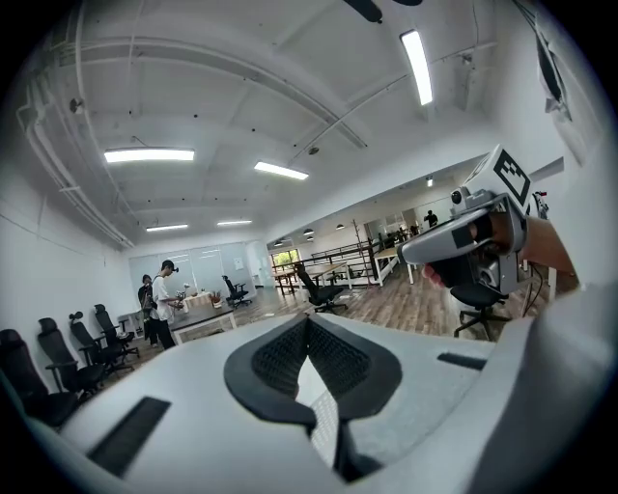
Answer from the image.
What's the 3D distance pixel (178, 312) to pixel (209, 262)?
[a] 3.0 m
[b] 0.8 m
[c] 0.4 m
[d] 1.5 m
[a] 3.0 m
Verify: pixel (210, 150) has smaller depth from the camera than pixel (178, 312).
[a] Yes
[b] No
[b] No
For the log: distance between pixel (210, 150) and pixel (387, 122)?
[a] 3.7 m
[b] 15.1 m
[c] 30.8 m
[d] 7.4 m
[a] 3.7 m
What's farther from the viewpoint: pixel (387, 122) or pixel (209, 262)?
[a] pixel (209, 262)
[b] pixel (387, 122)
[a] pixel (209, 262)
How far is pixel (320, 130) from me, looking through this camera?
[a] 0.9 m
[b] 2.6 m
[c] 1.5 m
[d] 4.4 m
[b] 2.6 m
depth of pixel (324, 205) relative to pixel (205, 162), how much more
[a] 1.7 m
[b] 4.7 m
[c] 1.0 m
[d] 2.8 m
[a] 1.7 m
